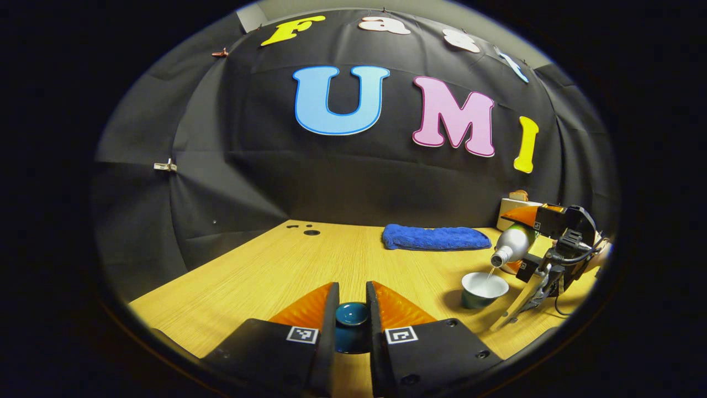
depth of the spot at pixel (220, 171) Estimated at 51.4cm.
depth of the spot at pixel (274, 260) Estimated at 34.4cm.
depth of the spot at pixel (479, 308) Estimated at 17.3cm.
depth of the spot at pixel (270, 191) Estimated at 64.4cm.
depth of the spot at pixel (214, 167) Estimated at 48.7cm.
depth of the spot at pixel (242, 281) Estimated at 23.4cm.
